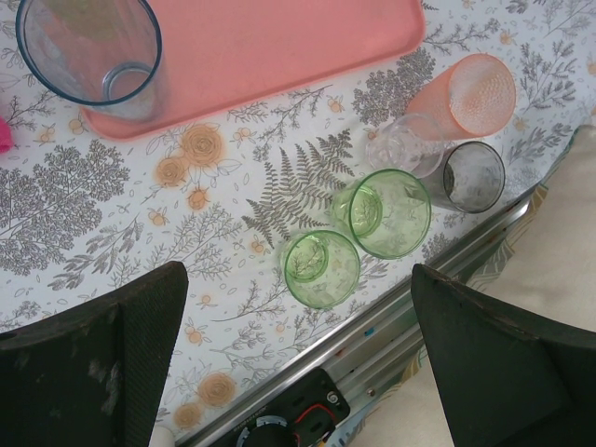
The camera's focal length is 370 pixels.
- Determine whether the spot at pixel (115, 49) or the spot at pixel (350, 74) is closer to the camera.
- The spot at pixel (115, 49)
- In this picture, how far from the camera is the metal rail at (372, 328)? Round it.
- Approximately 44 centimeters
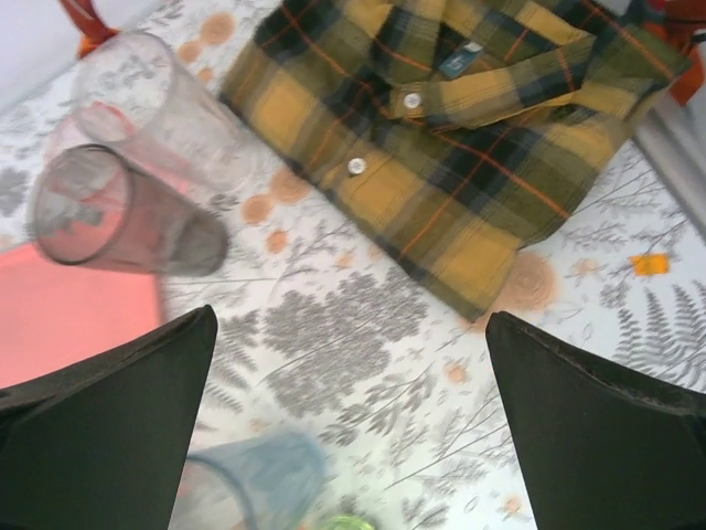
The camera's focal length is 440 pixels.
- In this picture, how far from the camera is the spot at pixel (428, 372)? Round it.
- Approximately 34 centimeters
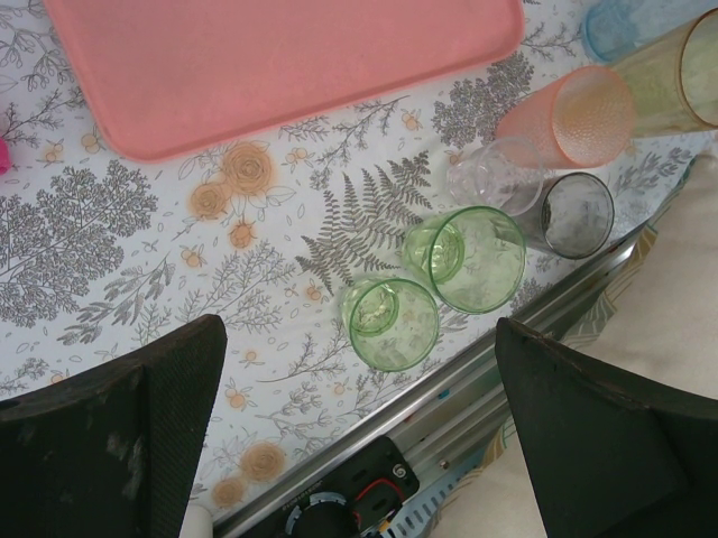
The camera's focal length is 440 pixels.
- In this picture, how far from the camera is the green tumblers at (393, 323)? Round it.
- Approximately 41 centimeters
